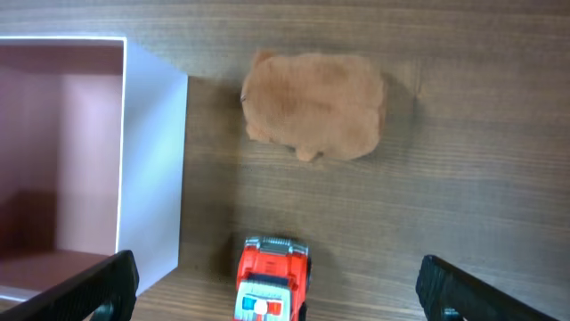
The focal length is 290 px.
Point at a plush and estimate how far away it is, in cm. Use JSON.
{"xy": [313, 94], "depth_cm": 18.2}
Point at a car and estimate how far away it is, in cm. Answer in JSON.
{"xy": [273, 271], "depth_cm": 22.3}
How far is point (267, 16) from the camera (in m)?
0.272
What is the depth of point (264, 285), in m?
0.209
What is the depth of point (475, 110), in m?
0.246
